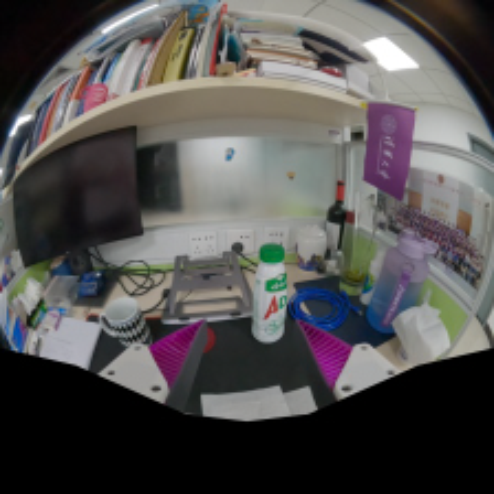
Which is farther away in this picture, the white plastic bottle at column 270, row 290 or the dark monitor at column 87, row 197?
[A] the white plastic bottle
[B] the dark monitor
B
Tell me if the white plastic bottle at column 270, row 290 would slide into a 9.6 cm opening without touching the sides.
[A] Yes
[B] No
A
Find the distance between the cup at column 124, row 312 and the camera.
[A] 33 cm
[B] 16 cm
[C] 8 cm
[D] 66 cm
A
